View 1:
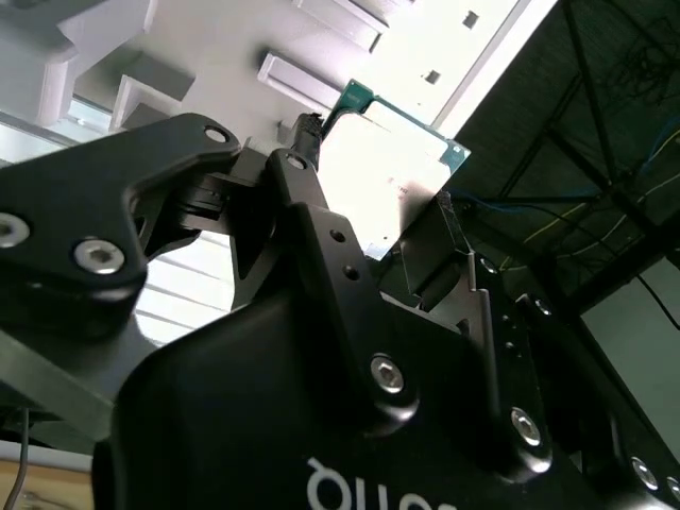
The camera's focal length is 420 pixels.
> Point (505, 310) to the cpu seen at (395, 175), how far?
2.4 inches
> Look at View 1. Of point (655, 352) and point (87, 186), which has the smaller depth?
point (87, 186)
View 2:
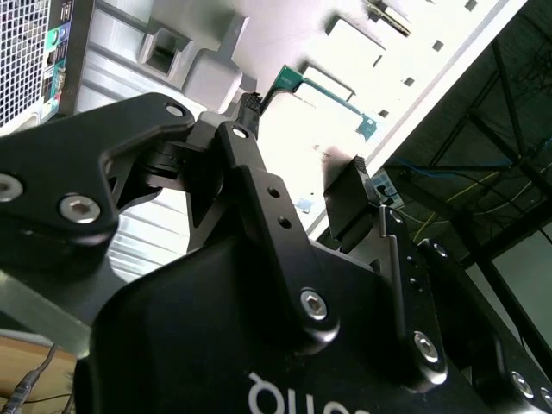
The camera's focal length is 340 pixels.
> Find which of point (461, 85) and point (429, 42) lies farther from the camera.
point (461, 85)
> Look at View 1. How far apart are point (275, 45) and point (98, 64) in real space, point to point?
4.4 inches
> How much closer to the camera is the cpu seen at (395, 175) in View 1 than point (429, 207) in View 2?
52.5 inches
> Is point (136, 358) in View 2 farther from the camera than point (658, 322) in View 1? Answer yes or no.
no
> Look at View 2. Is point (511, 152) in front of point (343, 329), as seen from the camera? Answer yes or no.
no
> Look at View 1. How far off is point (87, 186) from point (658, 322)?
52.6 inches
